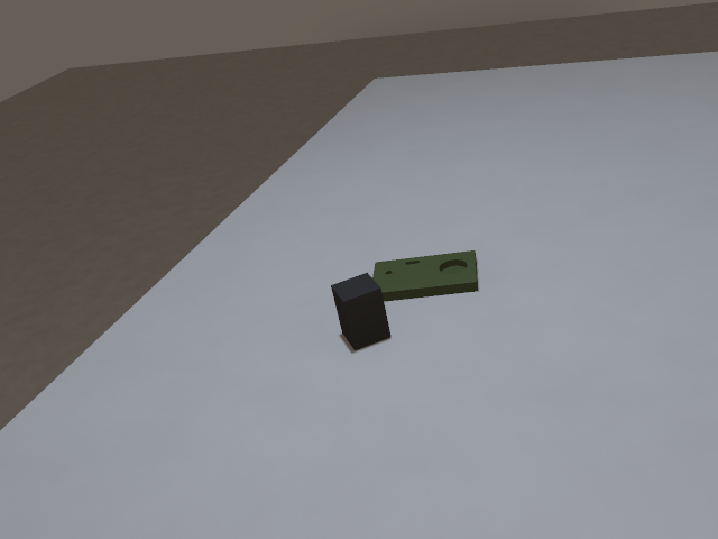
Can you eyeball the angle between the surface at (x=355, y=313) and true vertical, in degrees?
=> 0
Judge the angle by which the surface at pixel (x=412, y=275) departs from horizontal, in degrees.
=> 0
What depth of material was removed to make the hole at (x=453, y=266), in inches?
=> 0.2
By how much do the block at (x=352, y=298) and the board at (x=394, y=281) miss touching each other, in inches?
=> 1.0
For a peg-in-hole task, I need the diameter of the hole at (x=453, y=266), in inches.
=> 0.9
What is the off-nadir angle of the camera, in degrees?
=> 62
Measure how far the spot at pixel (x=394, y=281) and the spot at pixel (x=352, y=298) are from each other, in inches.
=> 3.3
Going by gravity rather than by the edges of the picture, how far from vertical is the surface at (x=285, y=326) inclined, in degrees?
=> 90
